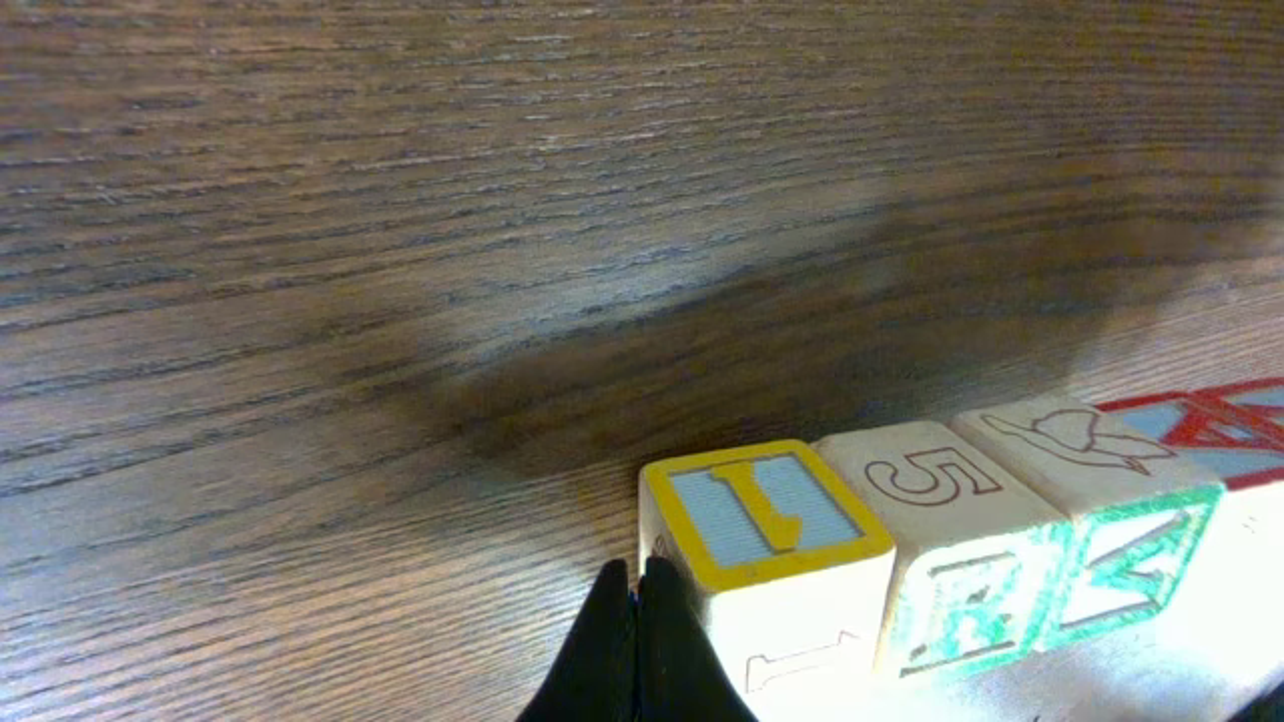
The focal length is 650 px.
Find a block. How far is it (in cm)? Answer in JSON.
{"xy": [978, 532], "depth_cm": 9.5}
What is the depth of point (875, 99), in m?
0.10
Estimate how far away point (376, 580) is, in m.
0.09
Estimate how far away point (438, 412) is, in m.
0.09
